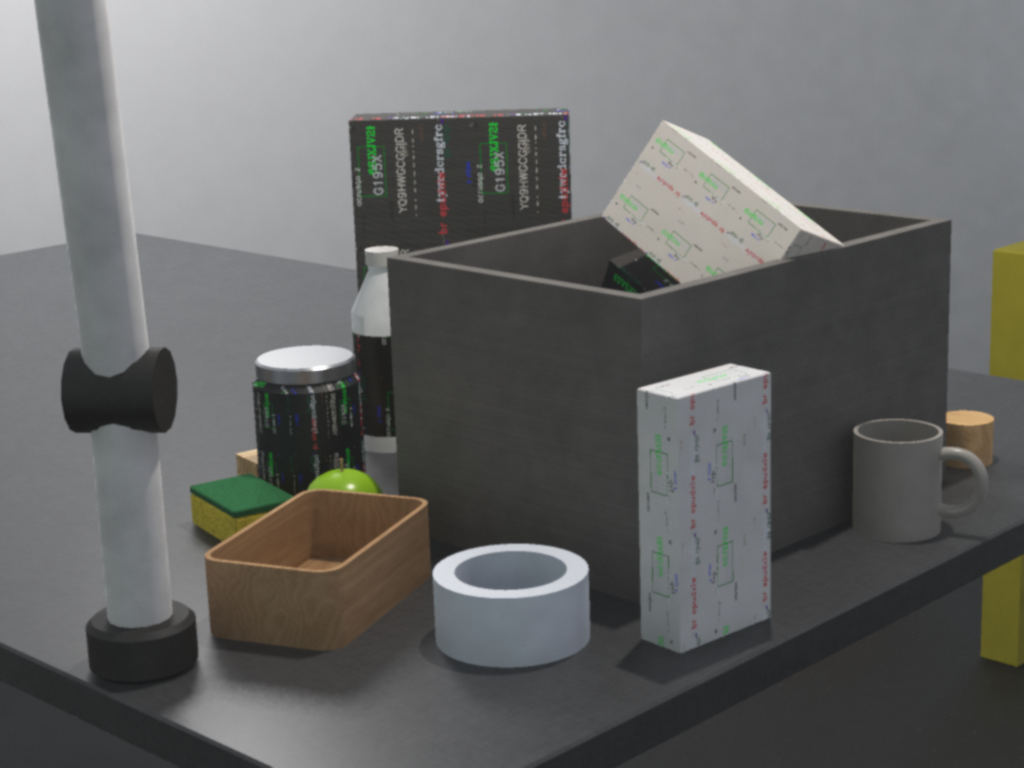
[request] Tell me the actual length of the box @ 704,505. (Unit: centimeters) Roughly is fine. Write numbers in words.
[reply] Eighteen centimetres
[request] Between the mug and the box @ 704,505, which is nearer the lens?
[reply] The box
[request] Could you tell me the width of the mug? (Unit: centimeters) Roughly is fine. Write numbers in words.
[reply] Ten centimetres
